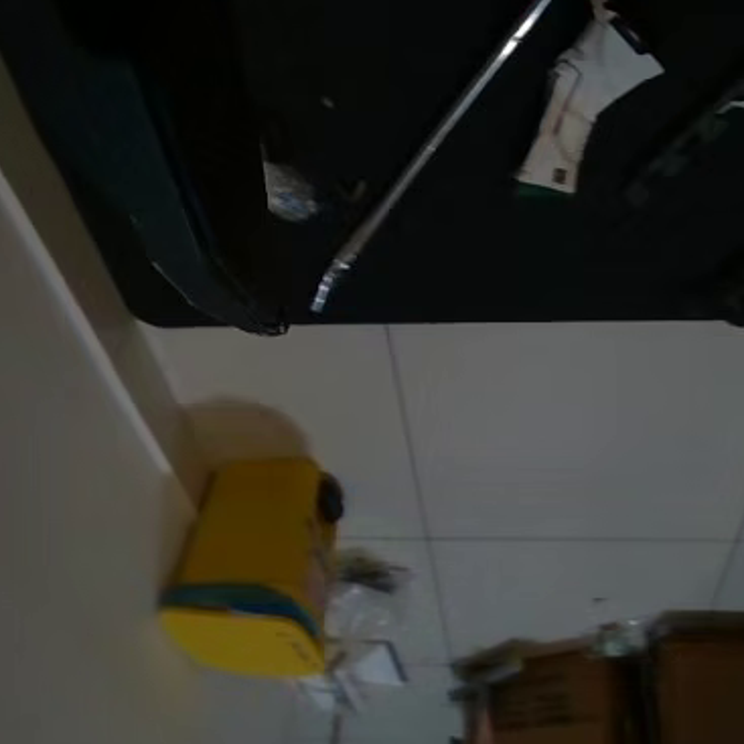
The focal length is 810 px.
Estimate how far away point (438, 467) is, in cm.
106.7
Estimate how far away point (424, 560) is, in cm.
125.0
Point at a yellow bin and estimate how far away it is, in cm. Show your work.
Pixel: (244, 597)
Endpoints: (183, 556), (330, 572)
Apparent size = √((330 - 183)² + (572 - 556)²) = 148 px
Physical size ≈ 18.6 cm
Depth = focal length × physical size / apparent size = 810 × 18.6 / 148 = 101.8 cm
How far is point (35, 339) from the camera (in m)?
0.770
